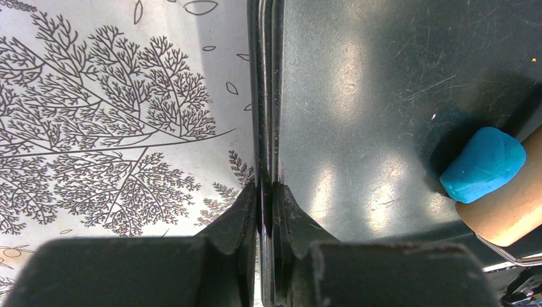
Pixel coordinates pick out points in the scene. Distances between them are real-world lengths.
I'm wondering how far the spot at <92, 76> is from the spot at <492, 129>. Answer: about 20 cm
Could you estimate how far the spot at <39, 151> is from the camera? Answer: about 11 cm
What's the camera-distance offset of the spot at <411, 109> beyond the spot at <92, 76>? Answer: about 4 cm
Depth of the spot at <30, 83> from the viewer? Answer: about 10 cm
